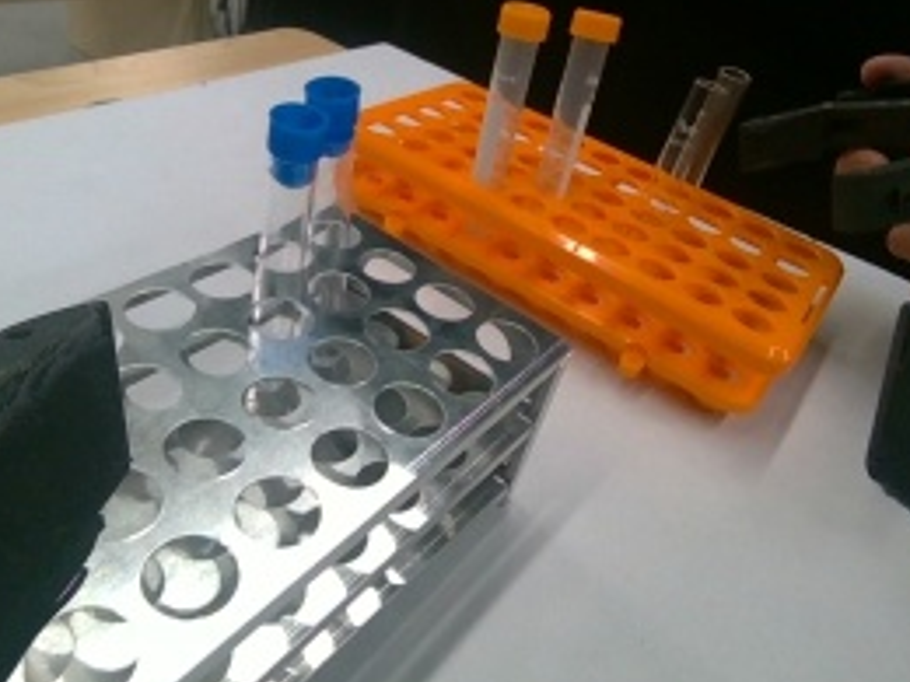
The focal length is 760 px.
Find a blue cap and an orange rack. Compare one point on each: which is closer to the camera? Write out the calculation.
Blue cap: at (295, 120), depth: about 20.9 cm
Orange rack: at (670, 278), depth: about 33.7 cm
Comparison: 20.9 < 33.7
Closer: blue cap
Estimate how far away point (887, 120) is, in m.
0.346
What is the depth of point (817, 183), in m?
1.033
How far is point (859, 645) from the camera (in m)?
0.255
